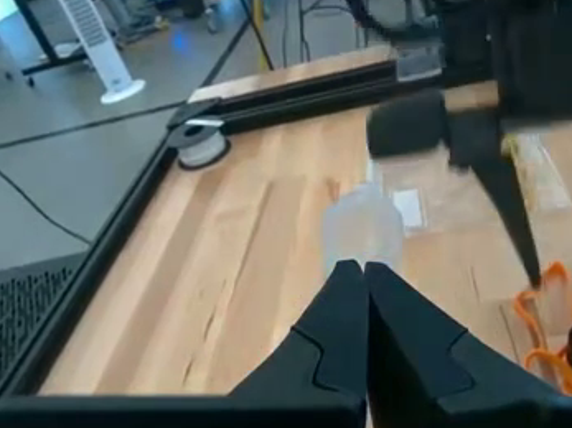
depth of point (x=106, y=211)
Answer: Approx. 2.29 m.
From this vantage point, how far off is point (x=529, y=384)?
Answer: Approx. 0.06 m.
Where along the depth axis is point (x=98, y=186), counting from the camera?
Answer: Approx. 2.51 m.
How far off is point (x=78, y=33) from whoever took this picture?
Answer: Approx. 3.22 m.
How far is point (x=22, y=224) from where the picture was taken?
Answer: Approx. 2.46 m.
